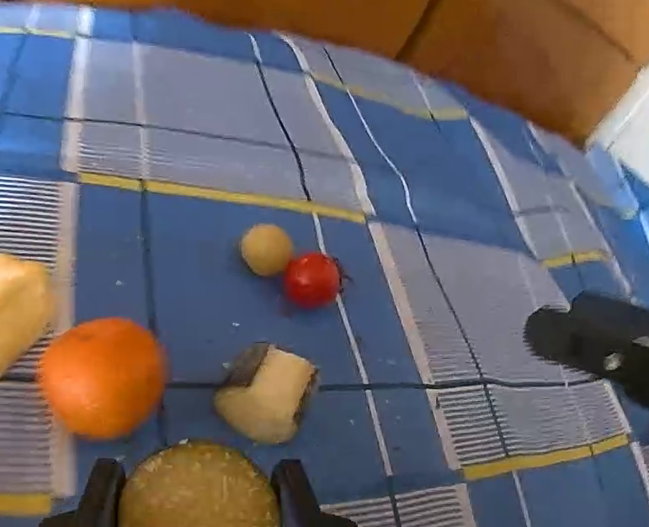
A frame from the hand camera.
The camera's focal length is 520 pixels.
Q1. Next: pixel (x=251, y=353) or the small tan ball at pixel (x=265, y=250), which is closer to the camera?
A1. pixel (x=251, y=353)

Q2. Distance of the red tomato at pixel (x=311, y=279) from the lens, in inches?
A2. 9.3

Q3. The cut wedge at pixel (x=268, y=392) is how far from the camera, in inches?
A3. 6.8

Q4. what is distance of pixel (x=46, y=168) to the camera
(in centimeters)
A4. 22.3

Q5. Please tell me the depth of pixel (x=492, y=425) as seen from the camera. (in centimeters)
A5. 25.6

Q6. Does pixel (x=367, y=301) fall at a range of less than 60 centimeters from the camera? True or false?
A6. True.

